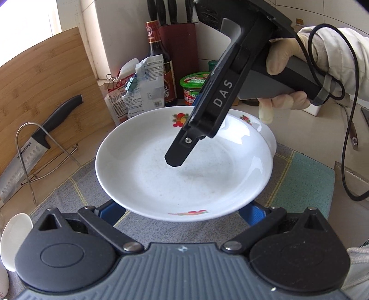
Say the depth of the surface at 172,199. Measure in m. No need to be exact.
0.14 m
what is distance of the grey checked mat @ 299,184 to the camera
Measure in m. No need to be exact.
0.23 m
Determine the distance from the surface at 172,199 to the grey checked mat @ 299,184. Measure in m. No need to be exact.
0.23 m
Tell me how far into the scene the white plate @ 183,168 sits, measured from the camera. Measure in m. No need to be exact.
0.17 m
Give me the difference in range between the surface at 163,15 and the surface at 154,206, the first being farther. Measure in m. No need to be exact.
0.26 m
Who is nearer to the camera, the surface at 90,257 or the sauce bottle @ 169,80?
The surface at 90,257
